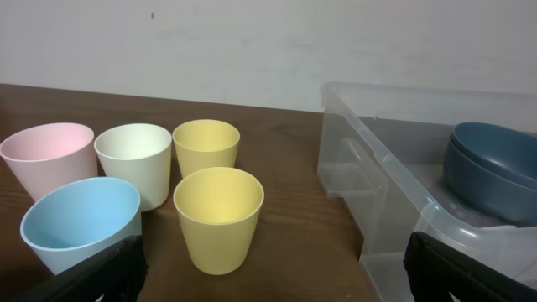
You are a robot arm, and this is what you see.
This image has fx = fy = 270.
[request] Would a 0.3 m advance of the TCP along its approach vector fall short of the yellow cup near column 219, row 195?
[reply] No
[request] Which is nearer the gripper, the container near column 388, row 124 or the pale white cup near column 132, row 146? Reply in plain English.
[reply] The closer one is the pale white cup.
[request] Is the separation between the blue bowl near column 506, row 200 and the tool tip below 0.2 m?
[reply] No
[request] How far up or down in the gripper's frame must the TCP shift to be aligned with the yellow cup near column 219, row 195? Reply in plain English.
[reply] The gripper should go 0.088 m down.
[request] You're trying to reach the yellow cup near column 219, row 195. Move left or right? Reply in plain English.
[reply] Hmm, left.
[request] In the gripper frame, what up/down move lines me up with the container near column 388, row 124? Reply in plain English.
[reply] The TCP, moving up or down in the gripper frame to center on the container near column 388, row 124, needs to go 0.071 m down.
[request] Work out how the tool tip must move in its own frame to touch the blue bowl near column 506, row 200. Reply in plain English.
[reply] Go 0.293 m right, 0.129 m down and 0.204 m forward.
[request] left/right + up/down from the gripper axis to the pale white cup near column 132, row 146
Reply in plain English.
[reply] Shift 0.164 m left and 0.065 m down.
